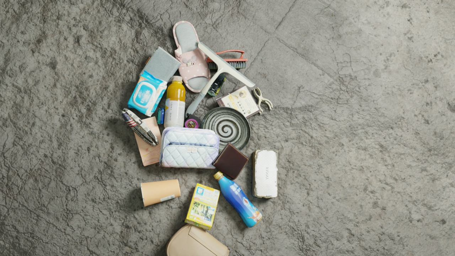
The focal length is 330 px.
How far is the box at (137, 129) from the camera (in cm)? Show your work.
Edge pixels: (122, 110), (157, 145)
True size ≈ 16.3 cm
Apparent size = √((157 − 122)² + (145 − 110)²) = 49 px
Depth = focal length × true size ÷ apparent size = 330 × 16.3 ÷ 49 = 109.8 cm
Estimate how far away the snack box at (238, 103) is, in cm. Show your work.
Edge pixels: (219, 105), (249, 90)
True size ≈ 12.2 cm
Apparent size = √((249 − 219)² + (105 − 90)²) = 34 px
Depth = focal length × true size ÷ apparent size = 330 × 12.2 ÷ 34 = 118.4 cm
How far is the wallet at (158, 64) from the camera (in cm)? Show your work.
Edge pixels: (160, 47), (140, 74)
True size ≈ 11.9 cm
Apparent size = √((160 − 140)² + (74 − 47)²) = 34 px
Depth = focal length × true size ÷ apparent size = 330 × 11.9 ÷ 34 = 115.5 cm
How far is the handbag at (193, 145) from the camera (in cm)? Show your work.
Edge pixels: (160, 147), (218, 147)
True size ≈ 19.5 cm
Apparent size = 218 − 160 = 58 px
Depth = focal length × true size ÷ apparent size = 330 × 19.5 ÷ 58 = 110.9 cm
